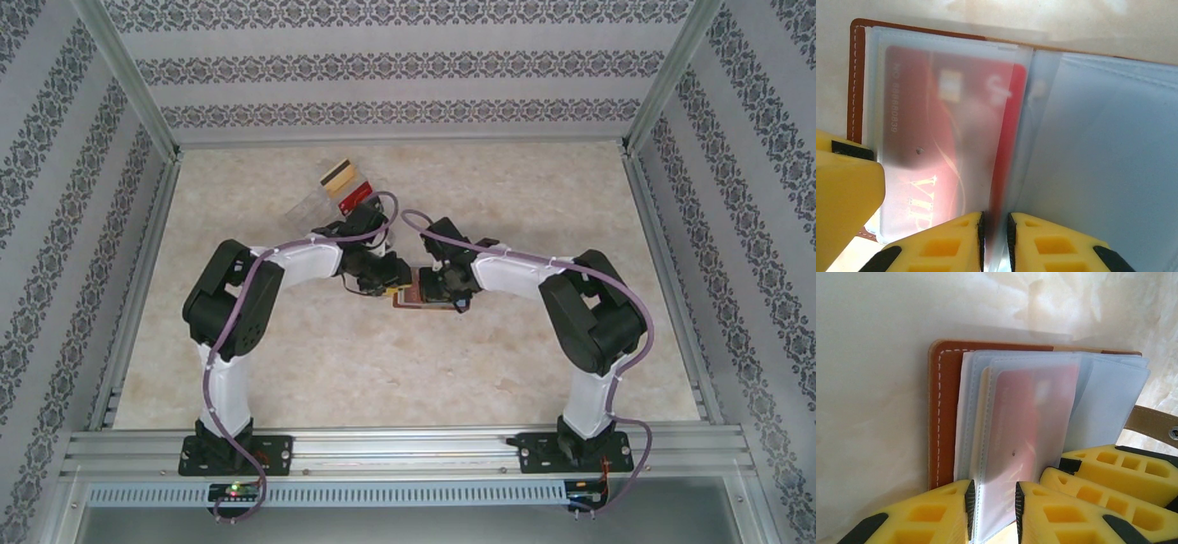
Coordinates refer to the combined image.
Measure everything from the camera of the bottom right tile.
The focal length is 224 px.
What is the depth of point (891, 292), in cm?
6.1
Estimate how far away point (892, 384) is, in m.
0.069
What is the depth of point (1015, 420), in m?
0.095
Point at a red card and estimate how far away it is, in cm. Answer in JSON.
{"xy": [1037, 419], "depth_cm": 10.5}
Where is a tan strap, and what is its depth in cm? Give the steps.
Position in the image: (1155, 427)
Edges: (1151, 437), (1161, 411)
Apparent size = √((1161 − 1151)² + (437 − 411)²) = 28 px
Physical size ≈ 2.0 cm
Distance = focal length × physical size ÷ apparent size = 224 × 2.0 ÷ 28 = 16.0 cm
